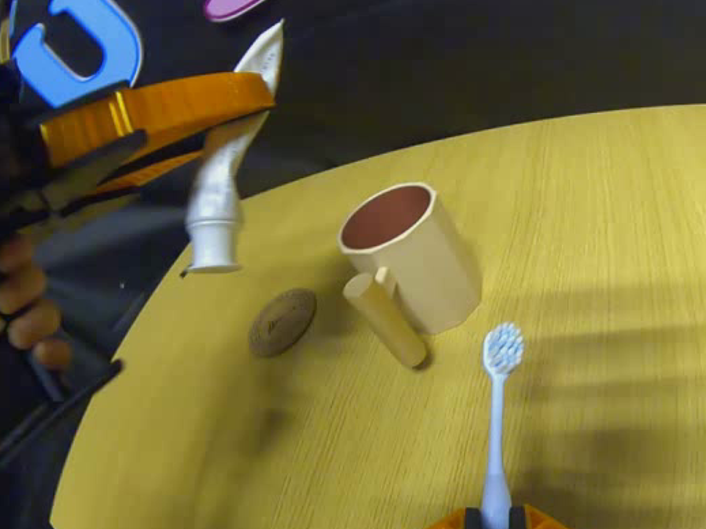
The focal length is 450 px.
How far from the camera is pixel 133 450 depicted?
47.5 cm

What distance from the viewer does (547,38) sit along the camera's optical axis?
385 millimetres

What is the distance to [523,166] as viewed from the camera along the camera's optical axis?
44.8cm

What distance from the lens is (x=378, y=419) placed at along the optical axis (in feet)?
1.00

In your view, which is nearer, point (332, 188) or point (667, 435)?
point (667, 435)

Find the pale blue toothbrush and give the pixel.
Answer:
(499, 419)

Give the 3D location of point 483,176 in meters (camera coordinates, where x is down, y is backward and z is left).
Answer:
(-0.116, -0.473, -0.142)

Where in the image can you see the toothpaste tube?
[222,188]

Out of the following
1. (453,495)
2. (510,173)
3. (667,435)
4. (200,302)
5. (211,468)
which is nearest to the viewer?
(667,435)

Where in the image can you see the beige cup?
(411,256)

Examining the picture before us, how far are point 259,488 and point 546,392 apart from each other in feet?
0.82

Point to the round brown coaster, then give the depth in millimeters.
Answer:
(282,322), 466 millimeters

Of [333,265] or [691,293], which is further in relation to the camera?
[333,265]

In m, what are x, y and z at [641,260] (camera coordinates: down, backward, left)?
(-0.009, -0.275, -0.211)

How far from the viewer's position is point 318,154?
66.9 cm

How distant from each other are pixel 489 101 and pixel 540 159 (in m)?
0.12

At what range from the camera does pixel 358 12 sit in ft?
1.38

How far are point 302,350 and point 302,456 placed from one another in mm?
123

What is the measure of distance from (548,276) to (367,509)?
0.782 feet

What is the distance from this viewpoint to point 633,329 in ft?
0.79

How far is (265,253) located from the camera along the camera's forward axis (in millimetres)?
619
